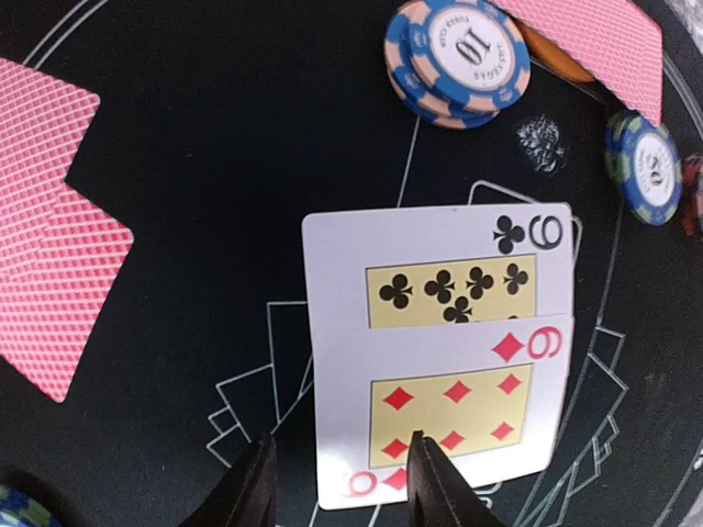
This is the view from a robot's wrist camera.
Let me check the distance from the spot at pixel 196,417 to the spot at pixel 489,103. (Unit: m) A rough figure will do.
0.12m

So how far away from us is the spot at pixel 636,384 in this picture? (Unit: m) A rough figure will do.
0.12m

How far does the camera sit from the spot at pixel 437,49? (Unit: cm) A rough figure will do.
9cm

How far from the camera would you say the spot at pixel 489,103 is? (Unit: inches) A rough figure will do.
4in

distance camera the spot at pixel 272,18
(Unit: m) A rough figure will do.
0.09m

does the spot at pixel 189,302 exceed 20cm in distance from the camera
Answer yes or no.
no

